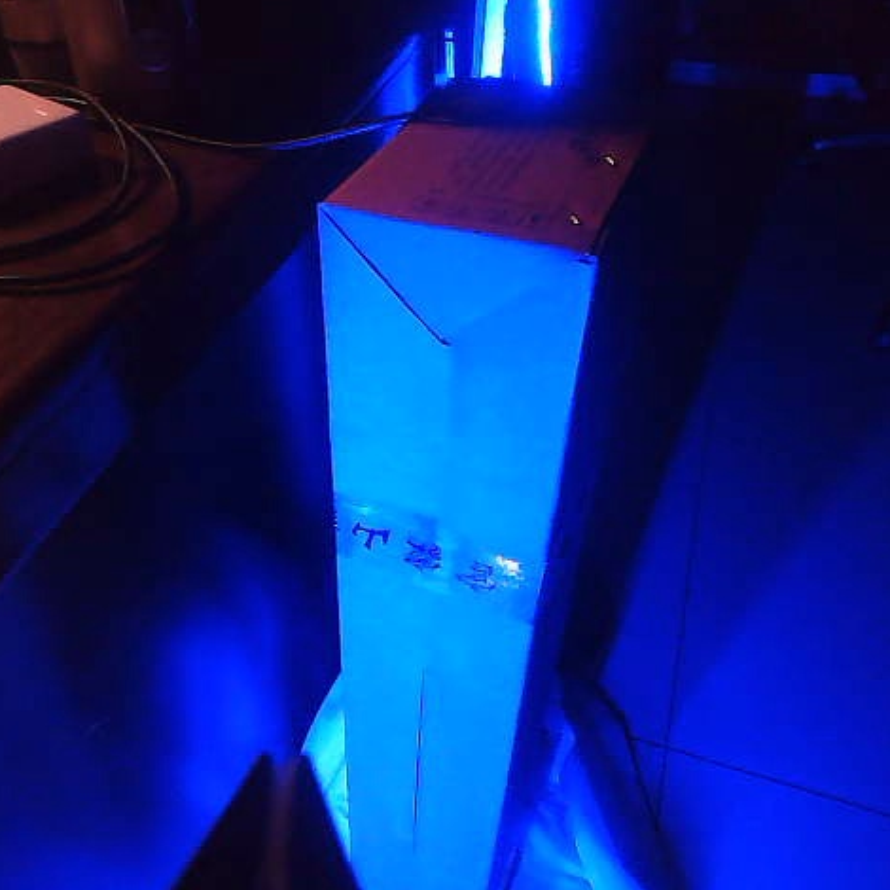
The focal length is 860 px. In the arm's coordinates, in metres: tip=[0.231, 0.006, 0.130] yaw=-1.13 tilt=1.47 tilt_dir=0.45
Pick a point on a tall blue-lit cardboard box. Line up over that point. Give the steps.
Tall blue-lit cardboard box: pixel (457, 533)
Going straight down, the gripper lands: below the picture
Gap right in the picture ≈ 0.039 m
Gap up in the picture ≈ 0.257 m
Picture right, in the arm's axes = (cos(yaw), sin(yaw)) = (cos(-1.13), sin(-1.13)) = (0.427, -0.904)
Picture up, in the arm's axes = (-sin(yaw), cos(yaw)) = (0.904, 0.427)
Move = gap right × picture right + gap up × picture up = 0.039 × (0.427, -0.904) + 0.257 × (0.904, 0.427) = (0.249, 0.074) m
Target = tip + move = (0.231, 0.006) + (0.249, 0.074) = (0.480, 0.080) m
Distance to move = √(0.249² + 0.074²) = 0.260 m
Already lined up (within 0.02 m)? 0.260 ≥ 0.02, so no
